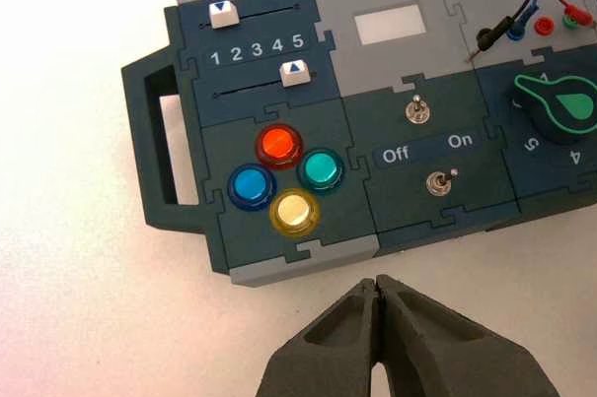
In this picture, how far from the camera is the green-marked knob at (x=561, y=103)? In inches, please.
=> ~11.0 in
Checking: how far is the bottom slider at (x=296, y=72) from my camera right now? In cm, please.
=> ~28.5 cm
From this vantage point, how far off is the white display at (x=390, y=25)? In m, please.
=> ~0.310 m
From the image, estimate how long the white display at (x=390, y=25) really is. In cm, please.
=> ~4.9 cm
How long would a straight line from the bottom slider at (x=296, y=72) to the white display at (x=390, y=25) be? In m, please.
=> ~0.082 m
